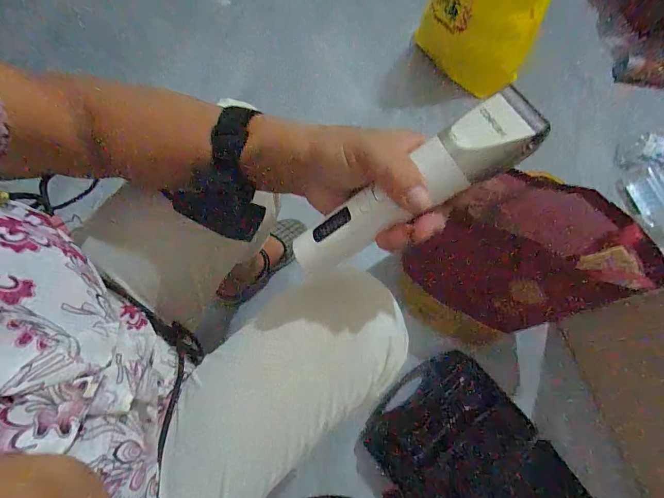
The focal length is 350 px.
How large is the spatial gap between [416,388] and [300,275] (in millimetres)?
507

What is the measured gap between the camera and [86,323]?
9.86 inches

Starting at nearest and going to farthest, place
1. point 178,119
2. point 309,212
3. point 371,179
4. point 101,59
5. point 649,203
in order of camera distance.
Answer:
point 101,59
point 178,119
point 371,179
point 309,212
point 649,203

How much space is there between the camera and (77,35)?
168 mm

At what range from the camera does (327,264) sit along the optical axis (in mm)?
286

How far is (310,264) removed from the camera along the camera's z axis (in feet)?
0.949

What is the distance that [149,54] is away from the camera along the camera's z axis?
0.165m

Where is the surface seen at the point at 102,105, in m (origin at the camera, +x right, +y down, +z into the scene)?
(-0.134, -0.084, 0.205)

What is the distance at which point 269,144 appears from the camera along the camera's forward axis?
21.3 cm

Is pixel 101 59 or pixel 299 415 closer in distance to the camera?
pixel 101 59

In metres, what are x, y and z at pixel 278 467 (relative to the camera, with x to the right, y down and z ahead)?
(-0.048, 0.194, 0.312)

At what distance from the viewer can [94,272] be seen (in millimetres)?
253

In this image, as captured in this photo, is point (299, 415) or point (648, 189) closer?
point (299, 415)

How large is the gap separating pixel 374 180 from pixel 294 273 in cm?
10.9

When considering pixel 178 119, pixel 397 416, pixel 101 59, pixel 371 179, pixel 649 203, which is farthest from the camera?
pixel 649 203

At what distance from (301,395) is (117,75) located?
0.274 metres

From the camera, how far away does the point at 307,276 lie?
11.58 inches

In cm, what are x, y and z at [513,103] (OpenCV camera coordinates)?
(10.3, -8.2, 19.8)

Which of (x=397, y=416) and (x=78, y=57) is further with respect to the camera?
(x=397, y=416)

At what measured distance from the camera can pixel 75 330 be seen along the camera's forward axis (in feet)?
0.808

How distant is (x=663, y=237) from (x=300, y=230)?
1.002 meters

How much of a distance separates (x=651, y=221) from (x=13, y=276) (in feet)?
3.787

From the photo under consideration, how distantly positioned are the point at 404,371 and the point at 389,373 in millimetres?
411
